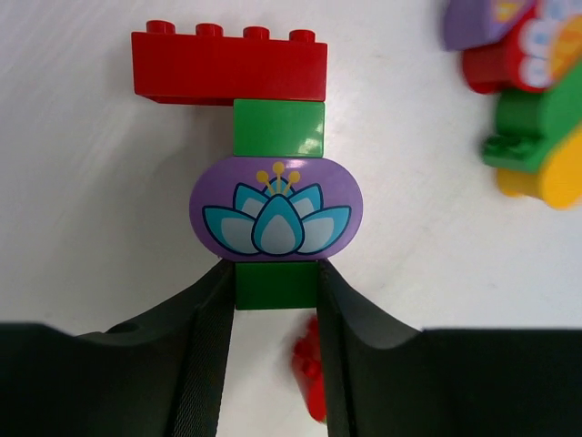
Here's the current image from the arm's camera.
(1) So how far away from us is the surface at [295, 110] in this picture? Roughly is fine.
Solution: I'd estimate 5 in.
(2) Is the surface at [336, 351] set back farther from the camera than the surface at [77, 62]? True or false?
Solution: False.
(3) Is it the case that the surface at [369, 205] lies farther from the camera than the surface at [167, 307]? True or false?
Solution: True.
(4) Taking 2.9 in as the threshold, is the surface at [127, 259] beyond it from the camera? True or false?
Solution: True.
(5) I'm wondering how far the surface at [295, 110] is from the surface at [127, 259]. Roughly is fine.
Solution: Straight line: 4 in.
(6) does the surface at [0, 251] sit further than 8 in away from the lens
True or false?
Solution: False.
